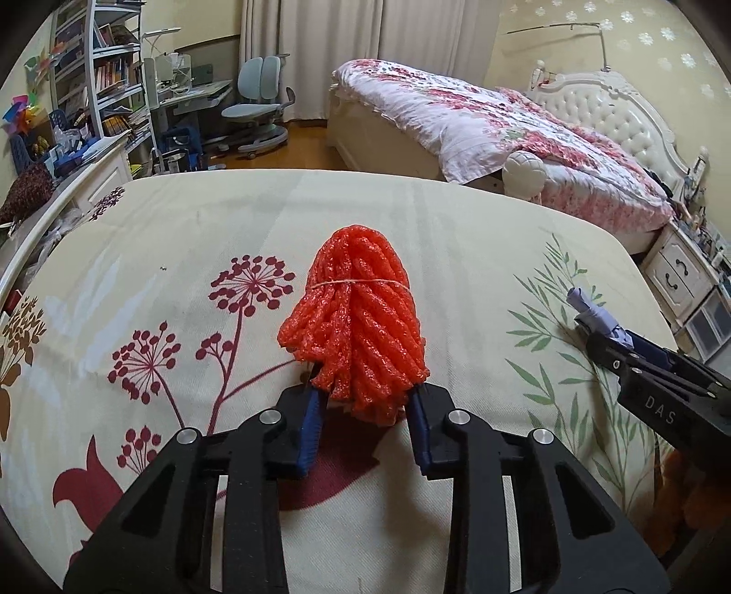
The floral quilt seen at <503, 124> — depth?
57.4 cm

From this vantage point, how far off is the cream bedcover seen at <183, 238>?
19.9 cm

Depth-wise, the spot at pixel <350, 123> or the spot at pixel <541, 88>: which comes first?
the spot at pixel <350, 123>

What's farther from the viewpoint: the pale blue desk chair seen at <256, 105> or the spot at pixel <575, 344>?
the pale blue desk chair seen at <256, 105>

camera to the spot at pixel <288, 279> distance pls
17.8 cm

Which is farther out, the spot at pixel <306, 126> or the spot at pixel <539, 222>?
the spot at pixel <306, 126>

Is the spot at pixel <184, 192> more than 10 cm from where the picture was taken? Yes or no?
yes

